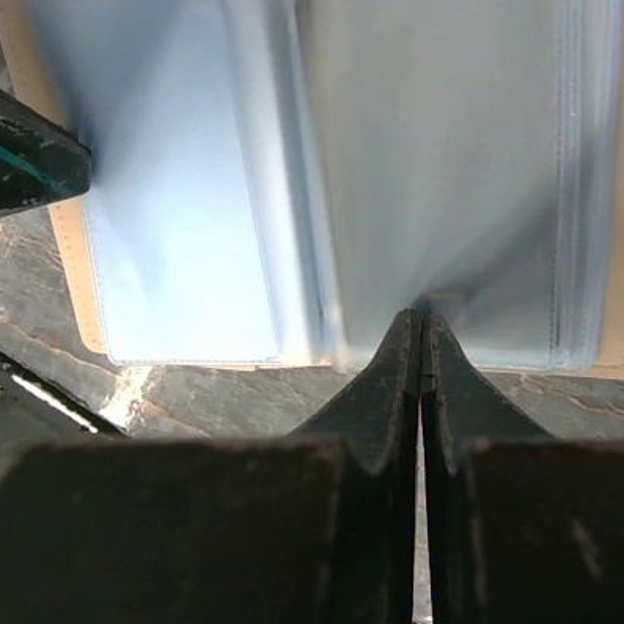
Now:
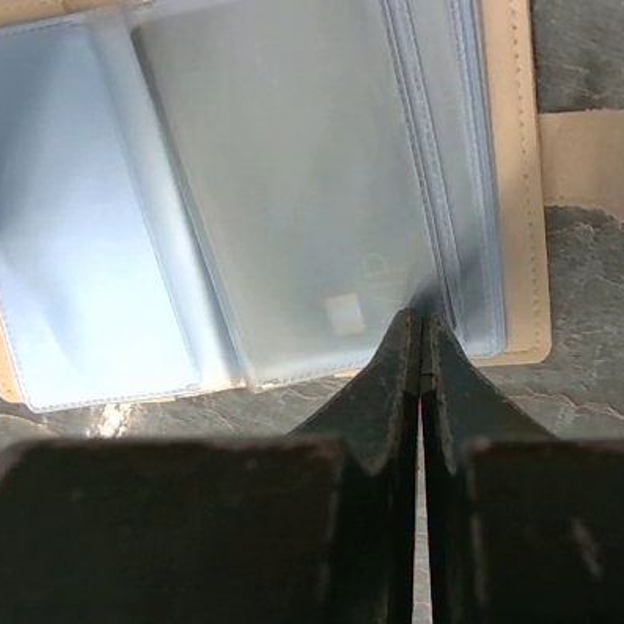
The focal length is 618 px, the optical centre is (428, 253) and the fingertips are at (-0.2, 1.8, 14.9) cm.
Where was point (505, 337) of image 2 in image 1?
[597, 350]
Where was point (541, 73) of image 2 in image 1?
out of view
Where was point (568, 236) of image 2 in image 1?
out of view
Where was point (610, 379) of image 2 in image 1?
out of view
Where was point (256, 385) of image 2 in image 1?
[345, 365]
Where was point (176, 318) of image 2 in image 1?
[266, 290]
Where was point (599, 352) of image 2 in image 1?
out of view
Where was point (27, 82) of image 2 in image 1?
[151, 40]
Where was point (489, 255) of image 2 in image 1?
[596, 267]
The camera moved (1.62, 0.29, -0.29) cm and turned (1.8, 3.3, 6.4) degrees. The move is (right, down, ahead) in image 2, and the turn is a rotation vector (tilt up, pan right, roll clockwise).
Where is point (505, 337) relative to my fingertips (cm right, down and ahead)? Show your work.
In image 1: (597, 350)
Lens distortion: small
Without the rotation = (597, 350) rotated by (-1.8, -3.3, -6.4) degrees = (571, 351)
Shift in x = 571 - 505 = 66 px
Pixels from centre = 571 - 428 = 143 px
Depth = (focal length * move right - pixels from centre * move ahead) / shift = (618 * 1.62 - 143 * (-0.29)) / 66 = (1001.16 - (-41.47)) / 66 = 1042.63 / 66 = 15.8 cm
Right of the camera = (x - centre x) * depth / focal length = (505 - 428) * 15.8 / 618 = 2.0 cm
Down from the camera = (y - centre y) * depth / focal length = (337 - 253) * 15.8 / 618 = 2.1 cm
From the fingertips = (right, down, depth) - fingertips = (2.0, 2.1, 15.8) - (-0.2, 1.8, 14.9) = (2.2, 0.3, 0.9) cm
Between the fingers? maybe
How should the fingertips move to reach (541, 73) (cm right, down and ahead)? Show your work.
In image 1: out of view, so can't triangulate
Estimated depth: about 13.8 cm
Right of the camera = (x - centre x) * depth / focal length = (541 - 428) * 13.8 / 618 = 2.5 cm
Down from the camera = (y - centre y) * depth / focal length = (73 - 253) * 13.8 / 618 = -4.0 cm
From the fingertips = (right, down, depth) - fingertips = (2.5, -4.0, 13.8) - (-0.2, 1.8, 14.9) = (2.7, -5.8, -1.1) cm
Between the fingers? no
